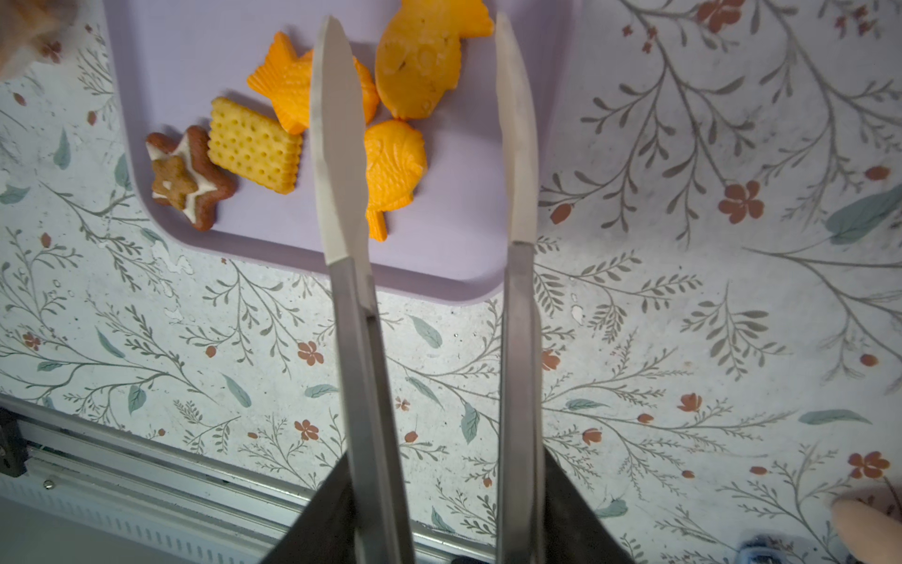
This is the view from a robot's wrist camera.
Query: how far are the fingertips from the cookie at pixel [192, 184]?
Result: 182 mm.
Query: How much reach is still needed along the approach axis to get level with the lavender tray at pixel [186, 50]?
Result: 131 mm.
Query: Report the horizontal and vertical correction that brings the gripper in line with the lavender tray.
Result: Left: 138 mm, then up: 113 mm.
